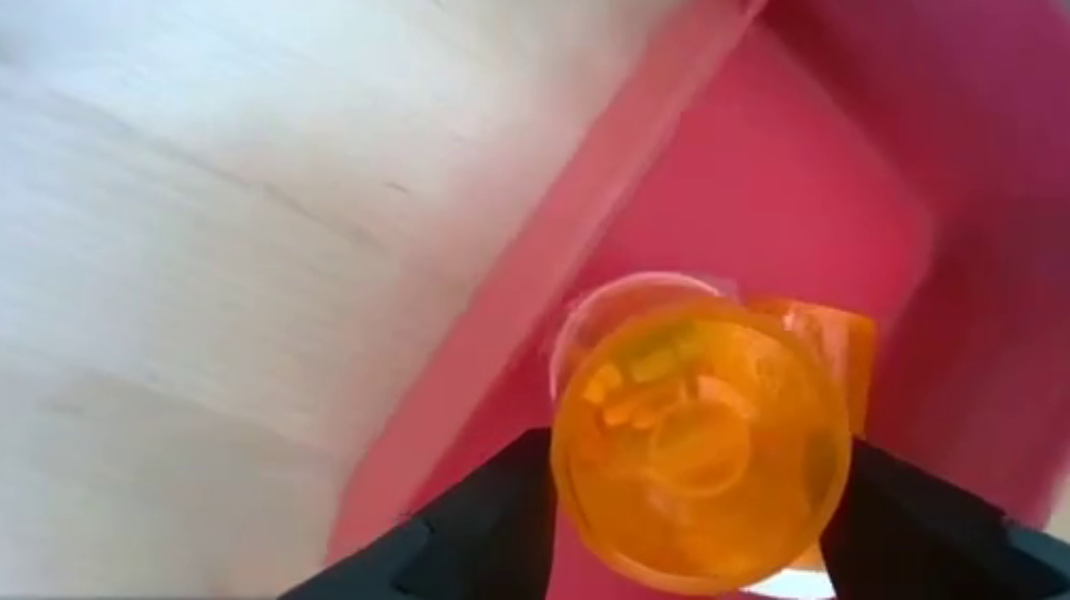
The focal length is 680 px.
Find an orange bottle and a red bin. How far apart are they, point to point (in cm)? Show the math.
Orange bottle: at (700, 445), depth ≈ 8.5 cm
Red bin: at (995, 228), depth ≈ 19.7 cm
Offset in the image plane ≈ 11.2 cm
Depth offset = 19.7 − 8.5 = 11.2 cm
Straight-line distance = √(offset in the image plane² + depth offset²) = √(11.2² + 11.2²) = 15.8 cm
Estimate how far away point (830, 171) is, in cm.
19.7
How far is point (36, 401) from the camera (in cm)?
13.3
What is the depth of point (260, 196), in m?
0.142
